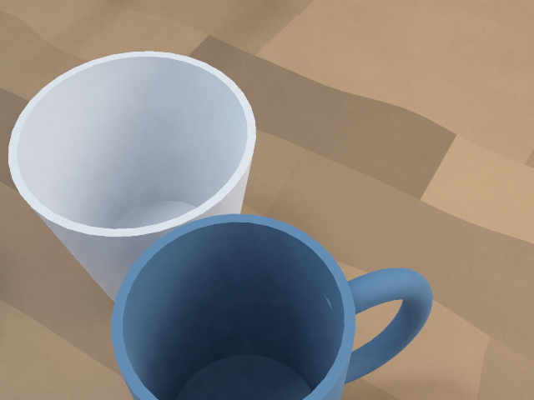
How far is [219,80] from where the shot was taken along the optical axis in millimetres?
260

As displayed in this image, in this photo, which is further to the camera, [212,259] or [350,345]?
[212,259]

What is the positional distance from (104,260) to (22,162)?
0.151 ft

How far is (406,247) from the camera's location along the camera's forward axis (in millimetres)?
311

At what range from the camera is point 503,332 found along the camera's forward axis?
28.6 centimetres

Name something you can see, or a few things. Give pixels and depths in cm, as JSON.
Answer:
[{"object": "cup", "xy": [132, 155], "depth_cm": 30.0}]

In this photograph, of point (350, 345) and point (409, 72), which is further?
point (409, 72)

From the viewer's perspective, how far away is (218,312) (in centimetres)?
24.2

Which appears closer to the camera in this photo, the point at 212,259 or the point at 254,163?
the point at 212,259

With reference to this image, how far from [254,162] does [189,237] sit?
0.147 meters

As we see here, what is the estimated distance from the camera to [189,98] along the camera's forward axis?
0.909 ft

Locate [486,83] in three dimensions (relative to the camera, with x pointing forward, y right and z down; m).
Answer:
(0.374, 0.121, -0.064)

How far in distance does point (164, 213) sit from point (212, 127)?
0.059m

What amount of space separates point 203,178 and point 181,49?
4.68 inches

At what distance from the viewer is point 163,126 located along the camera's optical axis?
291mm

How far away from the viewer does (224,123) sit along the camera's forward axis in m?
0.271

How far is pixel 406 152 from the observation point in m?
0.345

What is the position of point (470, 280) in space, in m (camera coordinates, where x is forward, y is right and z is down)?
(0.301, 0.090, 0.036)
